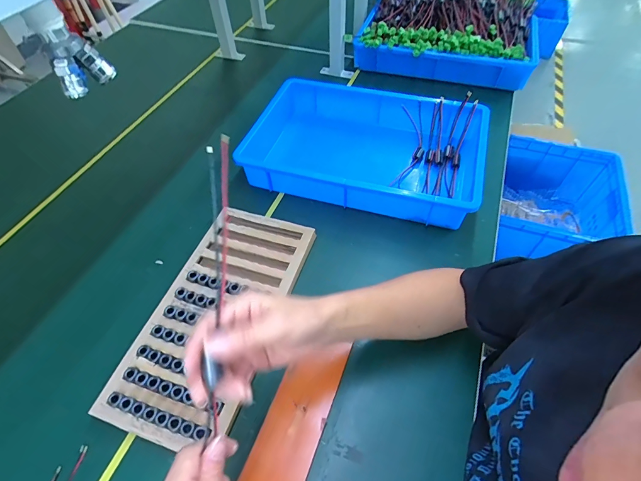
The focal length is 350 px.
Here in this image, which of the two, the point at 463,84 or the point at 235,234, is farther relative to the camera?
the point at 463,84

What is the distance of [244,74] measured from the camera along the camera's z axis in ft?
2.956

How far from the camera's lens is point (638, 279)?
260 mm

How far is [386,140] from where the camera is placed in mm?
743

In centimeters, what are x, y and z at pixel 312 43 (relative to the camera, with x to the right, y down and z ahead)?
(-2.0, -50.0, 89.8)

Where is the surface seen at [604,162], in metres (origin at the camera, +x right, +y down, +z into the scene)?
(0.935, -0.258, 1.165)

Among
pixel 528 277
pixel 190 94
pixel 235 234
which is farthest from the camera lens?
pixel 190 94

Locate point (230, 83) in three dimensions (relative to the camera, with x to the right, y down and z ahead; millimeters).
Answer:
(-224, -392, 884)

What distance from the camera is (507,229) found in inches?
39.03

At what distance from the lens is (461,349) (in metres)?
0.465

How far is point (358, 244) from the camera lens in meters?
0.617

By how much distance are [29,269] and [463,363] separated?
0.705 meters

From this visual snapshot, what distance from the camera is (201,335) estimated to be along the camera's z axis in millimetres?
307

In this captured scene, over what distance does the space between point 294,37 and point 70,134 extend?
64.2 centimetres

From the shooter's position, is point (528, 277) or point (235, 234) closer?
point (528, 277)

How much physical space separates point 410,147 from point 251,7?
1.995 ft

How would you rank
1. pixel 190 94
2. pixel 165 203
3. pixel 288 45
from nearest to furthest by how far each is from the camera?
pixel 165 203, pixel 190 94, pixel 288 45

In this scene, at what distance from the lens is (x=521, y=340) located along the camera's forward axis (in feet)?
1.129

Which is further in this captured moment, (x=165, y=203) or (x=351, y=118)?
(x=351, y=118)

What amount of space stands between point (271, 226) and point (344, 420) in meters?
0.316

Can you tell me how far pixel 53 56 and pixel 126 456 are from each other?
0.439 m

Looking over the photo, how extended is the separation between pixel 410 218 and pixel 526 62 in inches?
19.67

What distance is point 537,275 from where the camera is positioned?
36.7 centimetres
